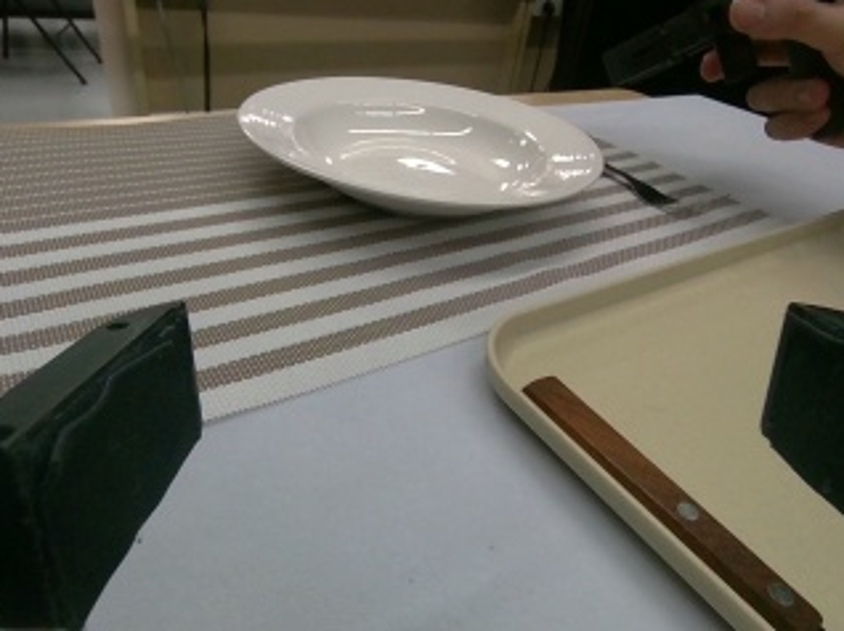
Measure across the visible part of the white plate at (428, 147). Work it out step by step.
True size ≈ 19.7 cm
Edges: (243, 128), (602, 168)
Apparent size = √((602 − 243)² + (168 − 128)²) = 361 px
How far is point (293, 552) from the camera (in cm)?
15.1
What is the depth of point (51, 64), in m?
2.847
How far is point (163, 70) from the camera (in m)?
1.382
